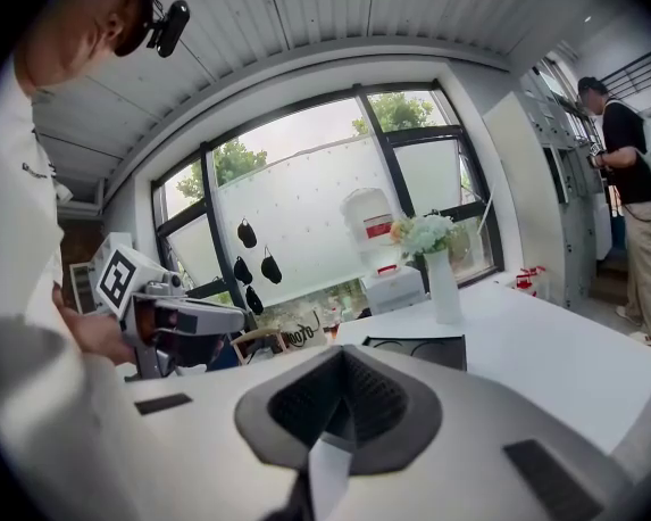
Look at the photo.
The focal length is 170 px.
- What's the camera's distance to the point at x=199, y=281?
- Around 1.78 m.
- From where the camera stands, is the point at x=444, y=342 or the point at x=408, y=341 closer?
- The point at x=444, y=342.
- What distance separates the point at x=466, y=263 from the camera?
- Around 1.51 m.
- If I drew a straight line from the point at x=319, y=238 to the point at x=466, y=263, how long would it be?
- Around 1.59 m.
